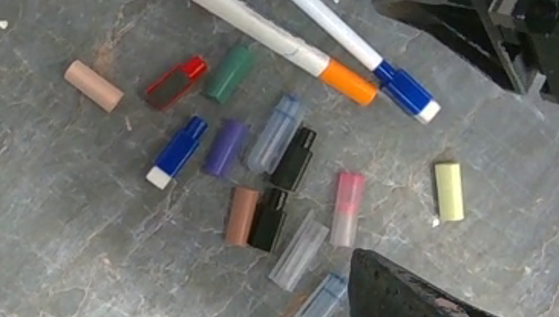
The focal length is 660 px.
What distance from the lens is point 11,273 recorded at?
0.335 m

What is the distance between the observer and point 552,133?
0.391m

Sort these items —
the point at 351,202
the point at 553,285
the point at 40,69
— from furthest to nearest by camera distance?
the point at 553,285 → the point at 351,202 → the point at 40,69

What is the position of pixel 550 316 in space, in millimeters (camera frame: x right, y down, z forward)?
(147, 88, 393)

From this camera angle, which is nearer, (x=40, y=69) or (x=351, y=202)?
(x=40, y=69)

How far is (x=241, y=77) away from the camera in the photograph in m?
0.351

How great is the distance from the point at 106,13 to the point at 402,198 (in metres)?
0.188

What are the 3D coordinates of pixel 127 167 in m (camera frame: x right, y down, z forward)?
(-0.081, 0.005, 0.346)

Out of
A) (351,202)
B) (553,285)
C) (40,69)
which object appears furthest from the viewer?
(553,285)

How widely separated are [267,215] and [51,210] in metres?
0.115

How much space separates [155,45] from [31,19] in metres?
0.067

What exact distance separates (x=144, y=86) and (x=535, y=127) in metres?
0.213

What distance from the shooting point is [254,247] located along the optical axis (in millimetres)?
350

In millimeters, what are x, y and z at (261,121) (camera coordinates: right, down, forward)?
(-11, -19, 360)

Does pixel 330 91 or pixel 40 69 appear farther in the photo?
pixel 330 91

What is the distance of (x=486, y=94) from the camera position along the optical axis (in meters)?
0.384

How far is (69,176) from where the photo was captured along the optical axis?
340mm

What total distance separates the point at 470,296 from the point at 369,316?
26.6 cm

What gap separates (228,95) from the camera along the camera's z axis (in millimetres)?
352

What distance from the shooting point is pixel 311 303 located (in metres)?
0.362

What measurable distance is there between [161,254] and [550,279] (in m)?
0.215

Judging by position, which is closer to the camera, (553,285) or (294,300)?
(294,300)

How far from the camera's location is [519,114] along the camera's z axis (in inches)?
15.25
